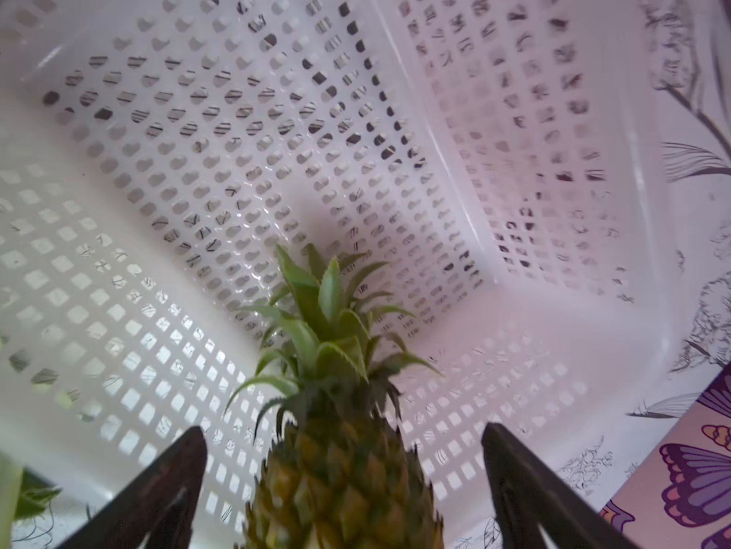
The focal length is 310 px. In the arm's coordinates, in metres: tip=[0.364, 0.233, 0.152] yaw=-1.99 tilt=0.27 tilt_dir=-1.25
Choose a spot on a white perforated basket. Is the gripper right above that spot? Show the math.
White perforated basket: at (143, 140)
Where the gripper would land: (309, 288)
Offset right in the picture ≈ -0.093 m
Offset up in the picture ≈ 0.091 m
Picture right, in the arm's axes = (cos(yaw), sin(yaw)) = (cos(-1.99), sin(-1.99)) = (-0.407, -0.913)
Picture up, in the arm's axes = (-sin(yaw), cos(yaw)) = (0.913, -0.407)
Move = offset right * picture right + offset up * picture up = -0.093 * (-0.407, -0.913) + 0.091 * (0.913, -0.407) = (0.121, 0.048) m
Target = tip + move = (0.364, 0.233) + (0.121, 0.048) = (0.485, 0.281) m
Distance to move = sqrt(0.121^2 + 0.048^2) = 0.130 m
Lined up (within 0.02 m)? 0.130 >= 0.02, so no
